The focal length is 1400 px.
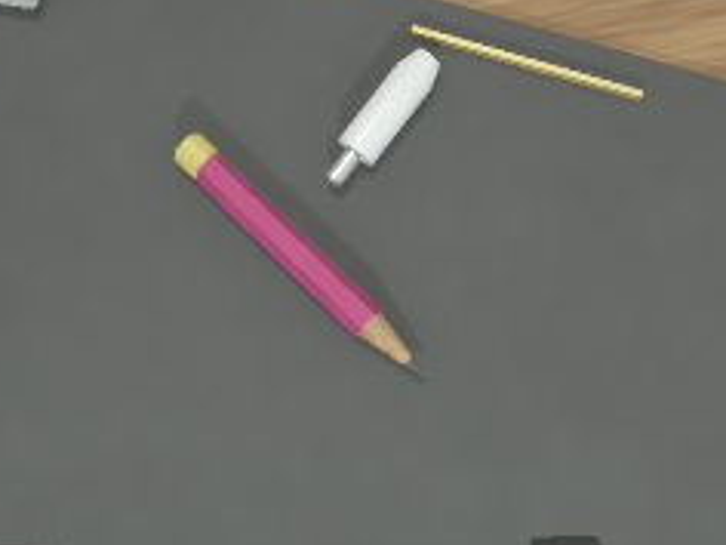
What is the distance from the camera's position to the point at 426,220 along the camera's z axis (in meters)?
0.402

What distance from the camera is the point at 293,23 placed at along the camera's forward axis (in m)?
0.418

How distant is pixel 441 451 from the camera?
38.9 cm

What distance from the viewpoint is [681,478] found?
381 mm

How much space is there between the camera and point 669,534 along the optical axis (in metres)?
0.378

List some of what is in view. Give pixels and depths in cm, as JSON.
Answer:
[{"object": "pencil", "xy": [290, 247], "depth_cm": 39.5}, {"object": "plug", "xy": [386, 115], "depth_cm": 39.7}]

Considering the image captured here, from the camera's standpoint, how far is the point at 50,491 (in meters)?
0.398

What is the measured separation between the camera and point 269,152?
1.349ft

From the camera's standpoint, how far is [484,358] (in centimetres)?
39.3
